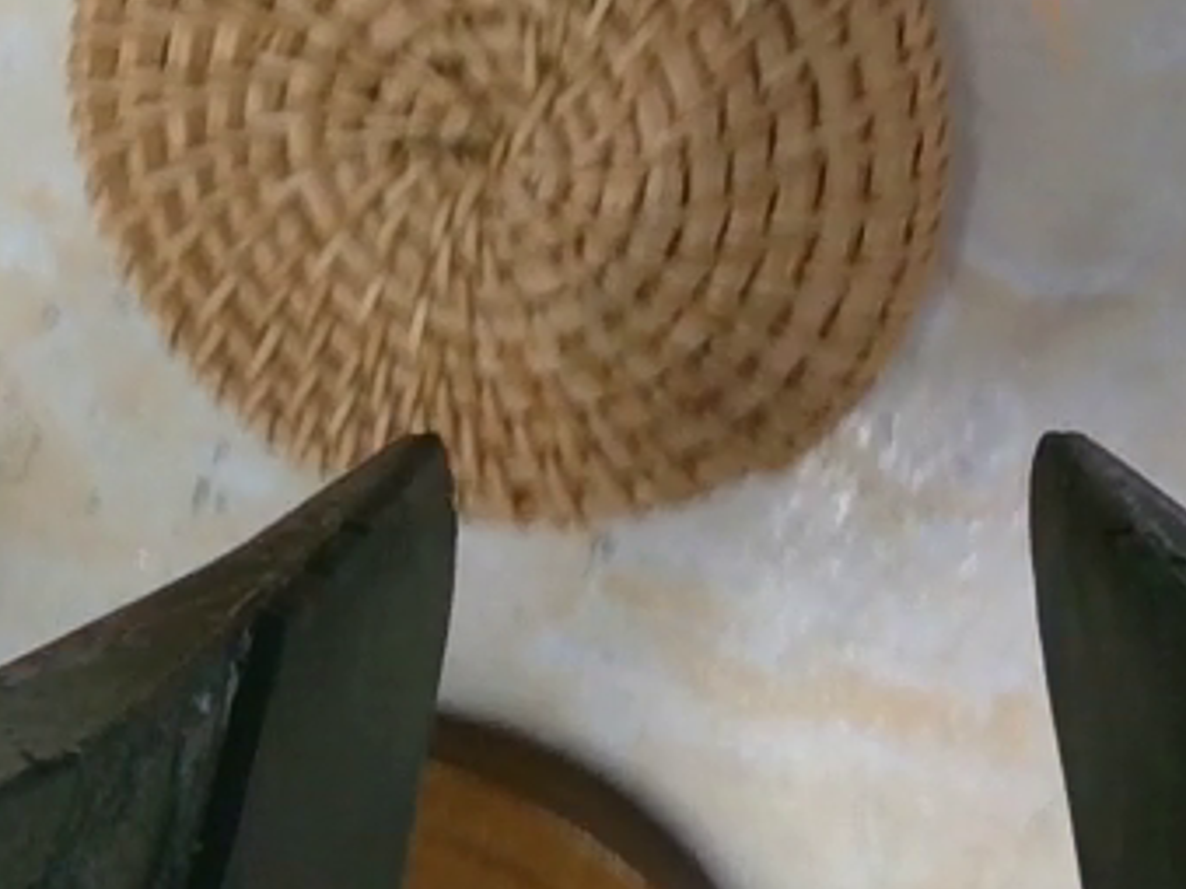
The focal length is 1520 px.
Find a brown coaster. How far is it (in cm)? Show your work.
Pixel: (505, 61)
Opposite edges: (102, 222), (933, 11)
Size in pixels = √((933 − 102)² + (222 − 11)²) = 857 px
True size ≈ 10.0 cm
Depth = focal length × true size ÷ size in pixels = 1520 × 10.0 ÷ 857 = 17.7 cm
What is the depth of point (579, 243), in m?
0.172
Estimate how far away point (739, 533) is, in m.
0.188
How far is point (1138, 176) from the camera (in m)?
0.168
